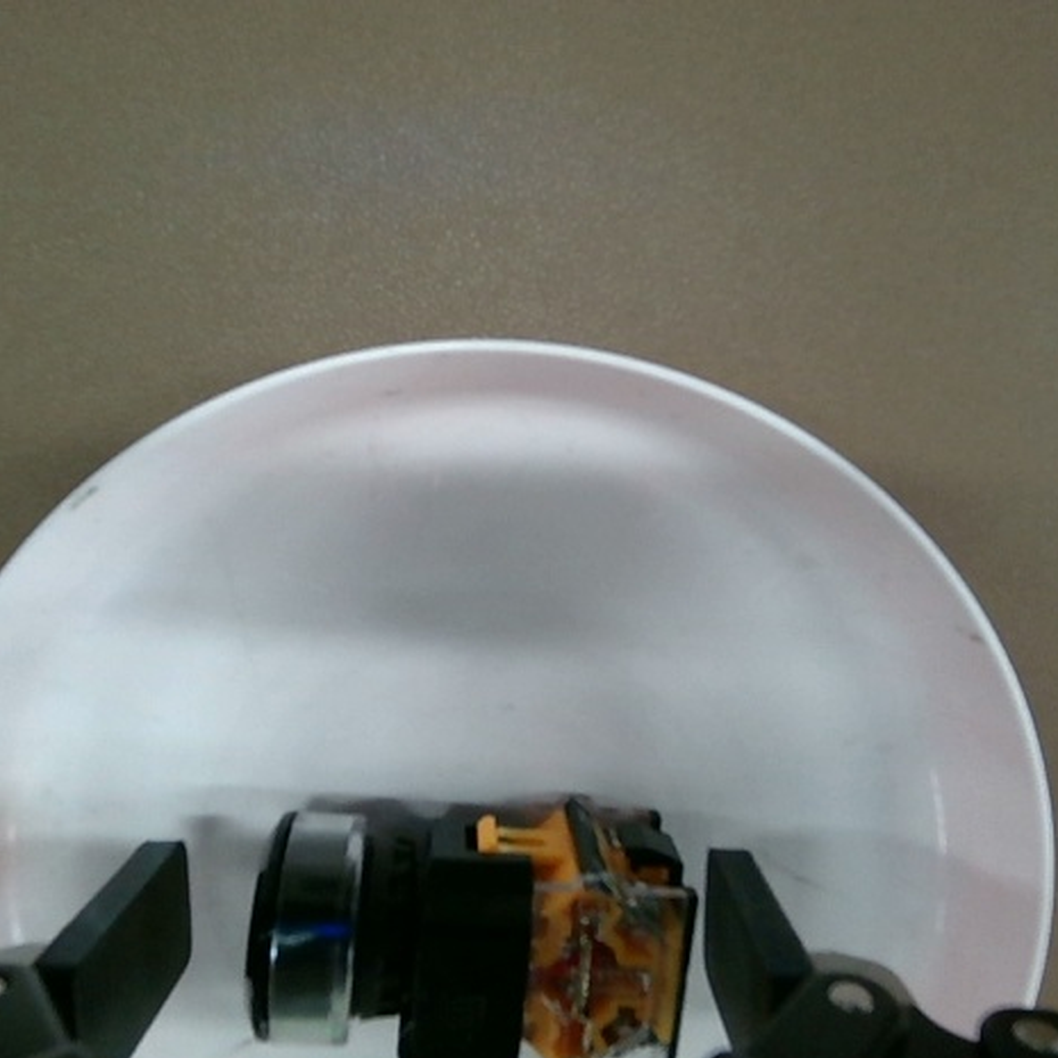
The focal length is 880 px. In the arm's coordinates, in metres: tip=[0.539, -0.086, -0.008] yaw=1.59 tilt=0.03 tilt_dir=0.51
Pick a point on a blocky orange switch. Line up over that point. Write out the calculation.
Blocky orange switch: pixel (474, 959)
Where the gripper would land: (454, 870)
Offset right in the image ≈ 0.004 m
Offset up in the image ≈ 0.002 m
Image right, in the arm's axes = (cos(yaw), sin(yaw)) = (cos(1.59), sin(1.59)) = (-0.019, 1.000)
Image up, in the arm's axes = (-sin(yaw), cos(yaw)) = (-1.000, -0.019)
Move = offset right × image right + offset up × image up = 0.004 × (-0.019, 1.000) + 0.002 × (-1.000, -0.019) = (-0.002, 0.004) m
Goal = tip + move = (0.539, -0.086) + (-0.002, 0.004) = (0.537, -0.082) m
Length of the move = √((-0.002)² + 0.004²) = 0.004 m
Lined up to begin with (within 0.02 m)? 0.004 < 0.02, so yes
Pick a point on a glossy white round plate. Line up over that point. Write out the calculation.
Glossy white round plate: pixel (465, 567)
Where the gripper would land: (454, 870)
Offset right in the image ≈ 0.003 m
Offset up in the image ≈ 0.058 m
Image right, in the arm's axes = (cos(yaw), sin(yaw)) = (cos(1.59), sin(1.59)) = (-0.019, 1.000)
Image up, in the arm's axes = (-sin(yaw), cos(yaw)) = (-1.000, -0.019)
Move = offset right × image right + offset up × image up = 0.003 × (-0.019, 1.000) + 0.058 × (-1.000, -0.019) = (-0.058, 0.002) m
Goal = tip + move = (0.539, -0.086) + (-0.058, 0.002) = (0.481, -0.084) m
Length of the move = √((-0.058)² + 0.002²) = 0.058 m
Lined up to begin with (within 0.02 m)? 0.058 ≥ 0.02, so no
